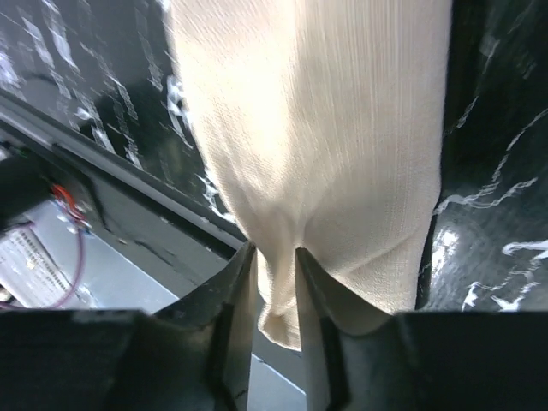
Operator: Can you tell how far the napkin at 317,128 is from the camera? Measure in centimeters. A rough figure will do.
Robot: Close to 12 cm.
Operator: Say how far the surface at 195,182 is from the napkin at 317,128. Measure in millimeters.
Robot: roughly 120 mm
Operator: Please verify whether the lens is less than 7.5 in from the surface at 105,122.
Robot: No
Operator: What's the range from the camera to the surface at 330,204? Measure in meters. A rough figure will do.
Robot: It's 0.13 m away.
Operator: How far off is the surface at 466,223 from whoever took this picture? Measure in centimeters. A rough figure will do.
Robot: Somewhere near 12 cm.
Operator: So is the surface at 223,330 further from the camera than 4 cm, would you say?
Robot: Yes
